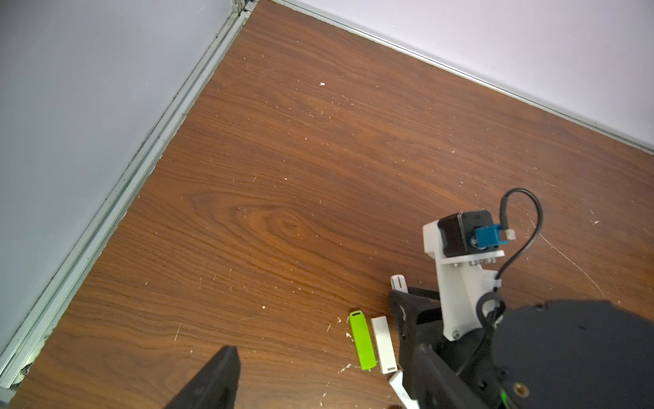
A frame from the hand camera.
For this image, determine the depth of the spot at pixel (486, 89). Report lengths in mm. 437 mm
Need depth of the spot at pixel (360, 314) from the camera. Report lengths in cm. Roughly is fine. 27 cm
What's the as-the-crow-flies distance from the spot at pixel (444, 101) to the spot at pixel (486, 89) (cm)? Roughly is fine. 10 cm
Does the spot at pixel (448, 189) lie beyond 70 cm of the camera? No
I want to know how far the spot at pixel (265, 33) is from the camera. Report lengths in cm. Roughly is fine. 40 cm
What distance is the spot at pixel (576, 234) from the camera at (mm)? 364 mm
